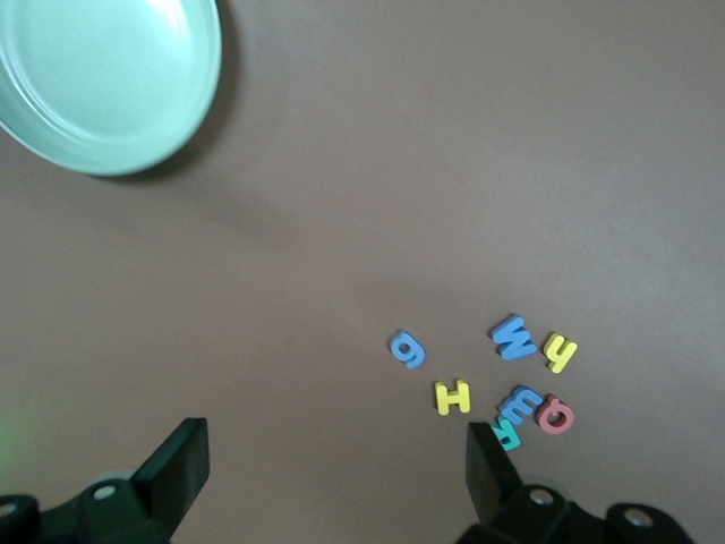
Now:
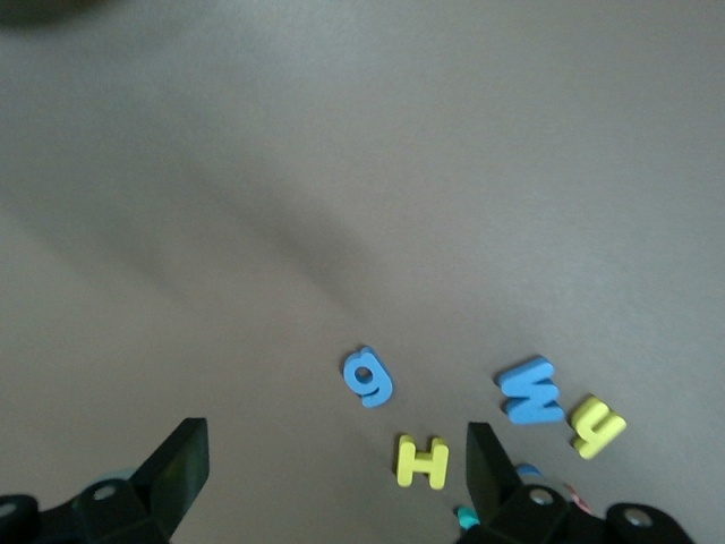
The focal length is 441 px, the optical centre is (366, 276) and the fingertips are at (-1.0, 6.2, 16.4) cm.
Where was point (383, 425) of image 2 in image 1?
[422, 378]
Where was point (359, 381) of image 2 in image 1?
[402, 352]
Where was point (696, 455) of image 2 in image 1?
[626, 357]
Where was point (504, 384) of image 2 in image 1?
[495, 336]
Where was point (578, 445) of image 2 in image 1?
[550, 366]
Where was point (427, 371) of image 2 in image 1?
[444, 337]
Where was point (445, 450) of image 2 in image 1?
[466, 386]
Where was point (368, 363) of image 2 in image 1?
[406, 340]
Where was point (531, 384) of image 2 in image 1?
[512, 333]
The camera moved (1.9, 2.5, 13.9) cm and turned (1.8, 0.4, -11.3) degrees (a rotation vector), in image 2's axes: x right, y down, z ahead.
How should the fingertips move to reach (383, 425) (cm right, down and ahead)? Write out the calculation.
Match in image 1: (422, 378)
Lens distortion: small
With the camera's turn undone = (422, 378) rotated by (-1.8, -0.4, 11.3) degrees = (397, 401)
Disparity in y = 401 - 425 = -24 px
Pixels from centre = 401 - 276 = 125 px
Depth = (focal length * move down - pixels from centre * move ahead) / disparity = (441 * 2.5 - 125 * 13.9) / (-24) = (1102.5 - 1737.5) / (-24) = -635 / (-24) = 26.5 cm
Right of the camera = (x - centre x) * depth / focal length = (383 - 366) * 26.5 / 441 = 1.0 cm
Down from the camera = (y - centre y) * depth / focal length = (425 - 276) * 26.5 / 441 = 9.0 cm
Offset = (right, down, depth) - fingertips = (1.0, 9.0, 26.5) - (-1.0, 6.2, 16.4) = (2.0, 2.8, 10.1) cm
Between the fingers? no
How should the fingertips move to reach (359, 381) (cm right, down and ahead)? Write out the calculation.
Match in image 1: (402, 352)
Lens distortion: small
With the camera's turn undone = (402, 352) rotated by (-1.8, -0.4, 11.3) degrees = (382, 372)
Disparity in x = 382 - 359 = 23 px
Pixels from centre = 382 - 366 = 16 px
Depth = (focal length * move right - pixels from centre * move ahead) / disparity = (441 * 1.9 - 16 * 13.9) / 23 = (837.9 - 222.4) / 23 = 615.5 / 23 = 26.8 cm
Right of the camera = (x - centre x) * depth / focal length = (359 - 366) * 26.8 / 441 = -0.4 cm
Down from the camera = (y - centre y) * depth / focal length = (381 - 276) * 26.8 / 441 = 6.4 cm
Offset = (right, down, depth) - fingertips = (-0.4, 6.4, 26.8) - (-1.0, 6.2, 16.4) = (0.6, 0.2, 10.4) cm
Between the fingers? no
